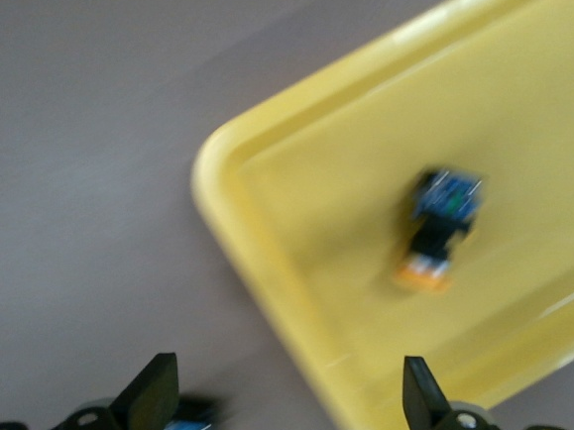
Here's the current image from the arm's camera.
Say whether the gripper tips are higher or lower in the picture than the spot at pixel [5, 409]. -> higher
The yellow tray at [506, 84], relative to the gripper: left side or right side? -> right
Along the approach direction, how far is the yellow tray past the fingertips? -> roughly 11.5 centimeters
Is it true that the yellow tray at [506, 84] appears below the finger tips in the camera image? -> no
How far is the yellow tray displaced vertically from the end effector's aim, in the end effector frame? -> up by 14.4 centimeters
